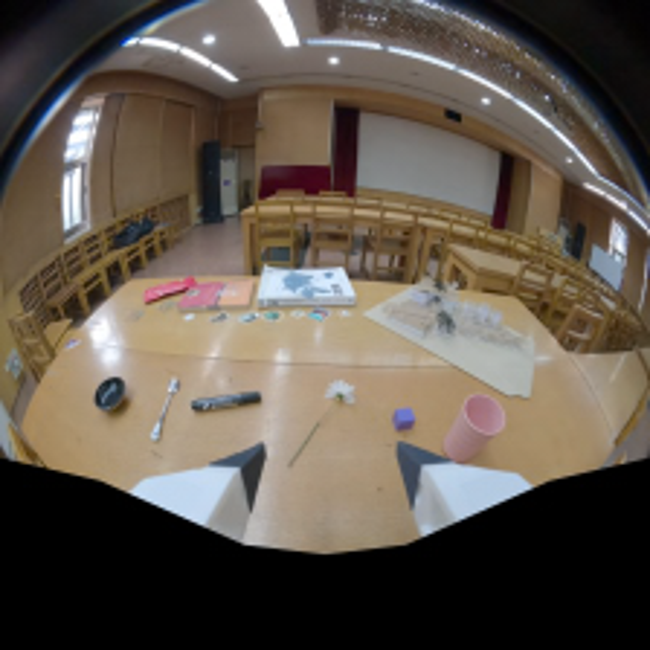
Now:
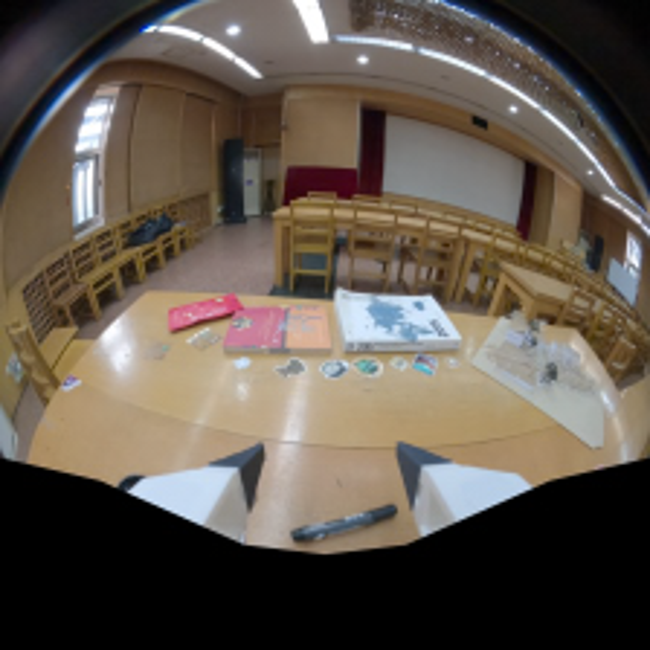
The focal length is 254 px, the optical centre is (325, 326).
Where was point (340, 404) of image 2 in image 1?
[245, 337]
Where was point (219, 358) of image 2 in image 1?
[174, 315]
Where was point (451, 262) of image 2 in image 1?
[409, 249]
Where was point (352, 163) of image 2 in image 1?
[326, 161]
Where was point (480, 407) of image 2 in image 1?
[357, 343]
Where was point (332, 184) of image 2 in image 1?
[304, 181]
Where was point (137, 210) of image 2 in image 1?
[121, 214]
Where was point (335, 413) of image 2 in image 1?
[240, 342]
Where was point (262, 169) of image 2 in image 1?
[239, 170]
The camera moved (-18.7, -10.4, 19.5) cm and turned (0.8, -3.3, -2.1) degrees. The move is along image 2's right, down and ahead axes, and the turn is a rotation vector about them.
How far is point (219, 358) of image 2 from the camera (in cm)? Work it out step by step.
In image 1: (174, 315)
Lens distortion: too large to triangulate
Depth by eye ≈ 49.1 cm
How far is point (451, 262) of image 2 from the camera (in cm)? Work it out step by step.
In image 1: (409, 249)
Lens distortion: too large to triangulate
Depth by eye ≈ 228.3 cm
